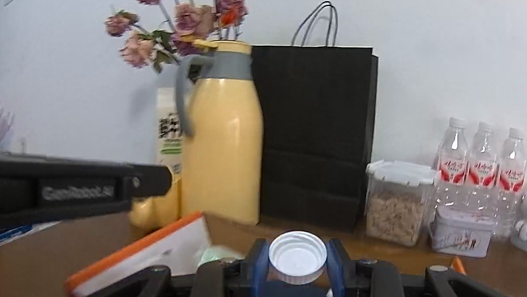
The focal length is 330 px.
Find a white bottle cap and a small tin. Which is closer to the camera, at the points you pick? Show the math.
White bottle cap: at (297, 257), depth: about 12.6 cm
Small tin: at (462, 232), depth: about 49.2 cm
Comparison: 12.6 < 49.2
Closer to the camera: white bottle cap
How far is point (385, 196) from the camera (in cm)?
53.7
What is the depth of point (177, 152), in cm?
62.7
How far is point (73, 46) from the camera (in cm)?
94.6
